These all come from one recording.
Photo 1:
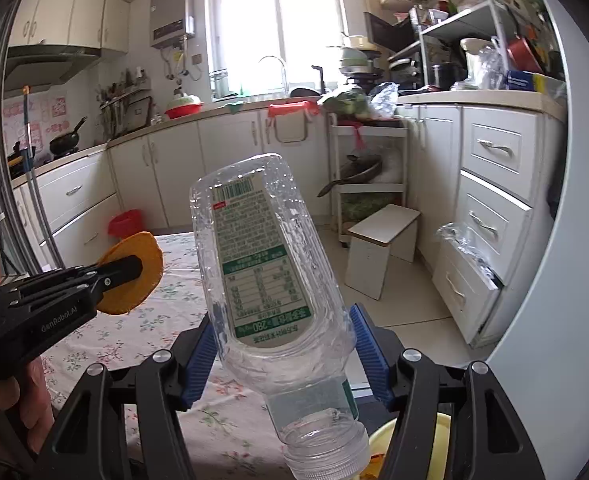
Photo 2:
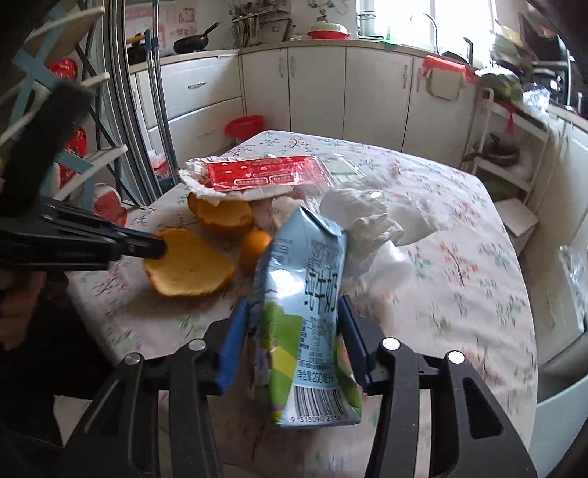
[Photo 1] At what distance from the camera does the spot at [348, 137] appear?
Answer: 1092 millimeters.
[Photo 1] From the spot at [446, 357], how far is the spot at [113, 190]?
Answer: 2076 millimeters.
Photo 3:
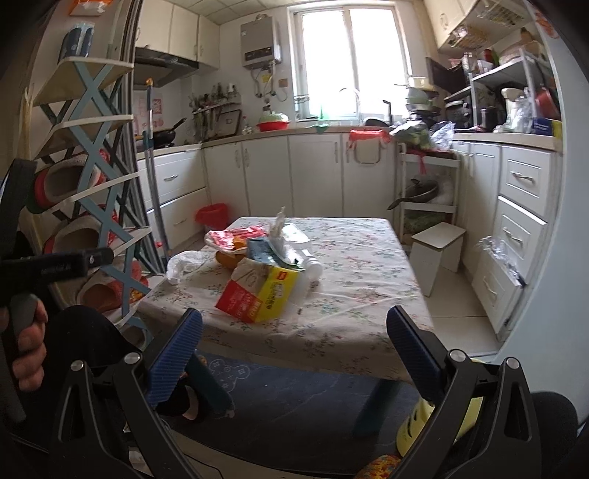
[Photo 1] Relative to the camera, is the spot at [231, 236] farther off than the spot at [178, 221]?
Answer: No.
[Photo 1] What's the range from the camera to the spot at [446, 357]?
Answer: 618 millimeters.
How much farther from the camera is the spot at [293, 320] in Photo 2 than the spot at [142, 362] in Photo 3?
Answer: 36 millimeters.
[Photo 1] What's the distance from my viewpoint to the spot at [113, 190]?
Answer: 1371 millimeters.
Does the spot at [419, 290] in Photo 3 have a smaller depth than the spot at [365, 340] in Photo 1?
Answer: No.
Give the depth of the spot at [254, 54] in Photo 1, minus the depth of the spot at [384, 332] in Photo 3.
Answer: 1234 millimeters.
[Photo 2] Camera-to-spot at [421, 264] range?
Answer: 191 millimeters.
